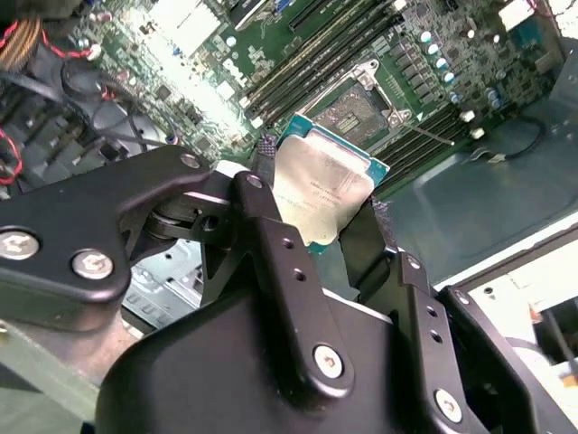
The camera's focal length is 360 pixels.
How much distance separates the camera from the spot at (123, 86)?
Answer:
326 mm
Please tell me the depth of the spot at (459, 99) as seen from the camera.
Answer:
319 mm
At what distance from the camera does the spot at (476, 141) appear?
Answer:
340 mm
